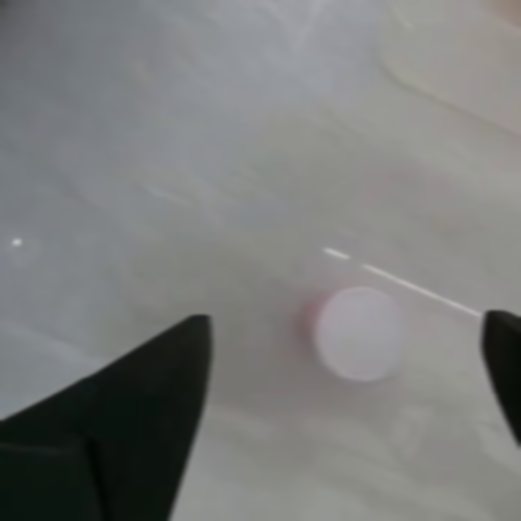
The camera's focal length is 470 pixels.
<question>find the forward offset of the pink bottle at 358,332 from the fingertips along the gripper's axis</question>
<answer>24 mm</answer>
